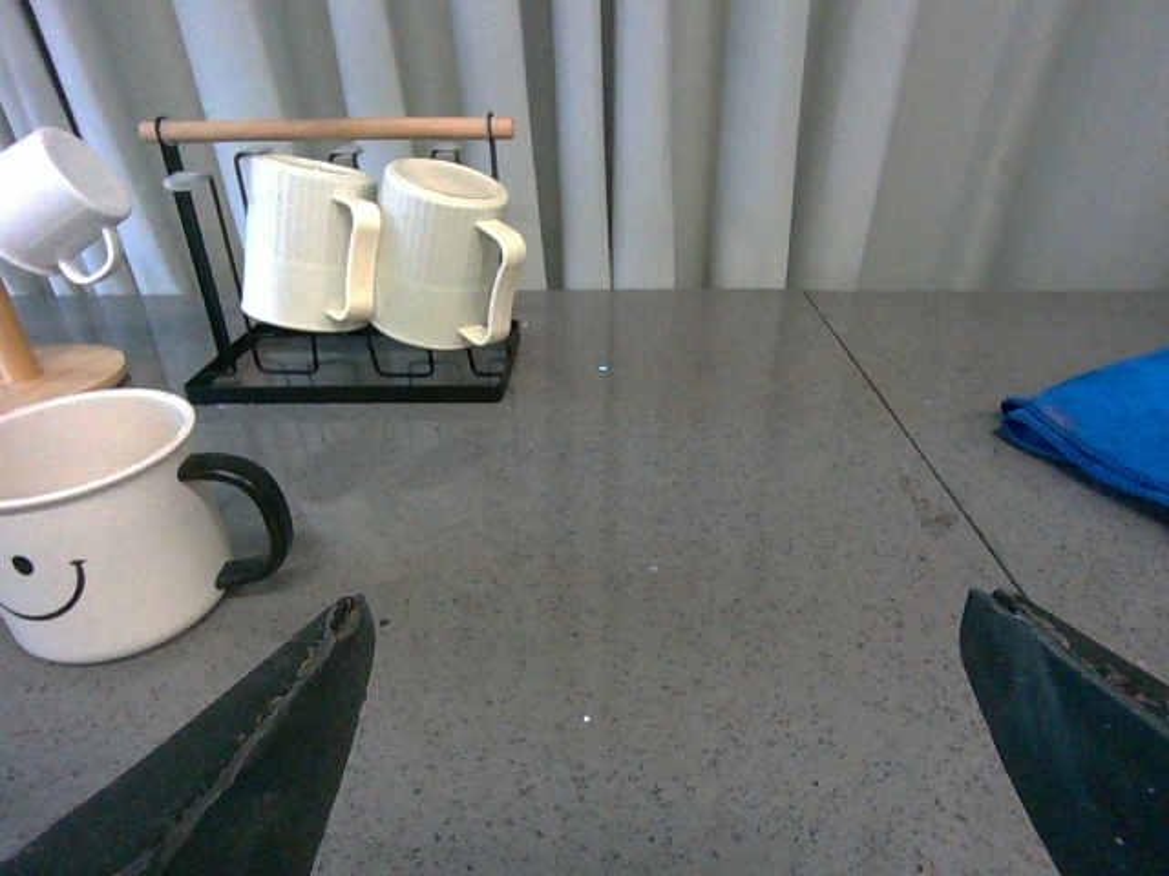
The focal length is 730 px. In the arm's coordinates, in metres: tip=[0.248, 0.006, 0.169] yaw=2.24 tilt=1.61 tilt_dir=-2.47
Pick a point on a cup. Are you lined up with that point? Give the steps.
Cup: pixel (101, 521)
Spot straight below the gripper: below the picture
Error right in the picture ≈ -0.191 m
Error up in the picture ≈ 0.146 m
Picture right, in the arm's axes = (cos(yaw), sin(yaw)) = (cos(2.24), sin(2.24)) = (-0.620, 0.784)
Picture up, in the arm's axes = (-sin(yaw), cos(yaw)) = (-0.784, -0.620)
Move = error right × picture right + error up × picture up = -0.191 × (-0.620, 0.784) + 0.146 × (-0.784, -0.620) = (0.004, -0.240) m
New position = tip + move = (0.248, 0.006) + (0.004, -0.240) = (0.252, -0.234) m
Distance to move = √(0.004² + (-0.240)²) = 0.240 m
Lined up (within 0.02 m)? 0.240 ≥ 0.02, so no
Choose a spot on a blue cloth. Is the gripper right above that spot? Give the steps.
Blue cloth: pixel (1105, 426)
Spot straight below the gripper: below the picture
Error right in the picture ≈ 0.291 m
Error up in the picture ≈ 0.302 m
Picture right, in the arm's axes = (cos(yaw), sin(yaw)) = (cos(2.24), sin(2.24)) = (-0.620, 0.784)
Picture up, in the arm's axes = (-sin(yaw), cos(yaw)) = (-0.784, -0.620)
Move = error right × picture right + error up × picture up = 0.291 × (-0.620, 0.784) + 0.302 × (-0.784, -0.620) = (-0.417, 0.041) m
New position = tip + move = (0.248, 0.006) + (-0.417, 0.041) = (-0.169, 0.047) m
Distance to move = √((-0.417)² + 0.041²) = 0.419 m
Lined up (within 0.02 m)? 0.419 ≥ 0.02, so no
